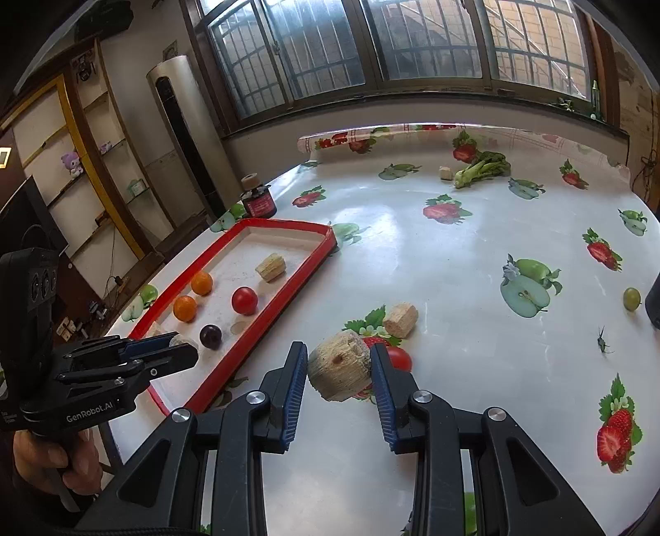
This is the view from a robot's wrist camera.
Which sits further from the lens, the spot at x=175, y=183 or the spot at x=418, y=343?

the spot at x=175, y=183

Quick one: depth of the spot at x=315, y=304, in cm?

~28.0 centimeters

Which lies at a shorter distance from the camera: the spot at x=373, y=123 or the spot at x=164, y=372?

the spot at x=164, y=372

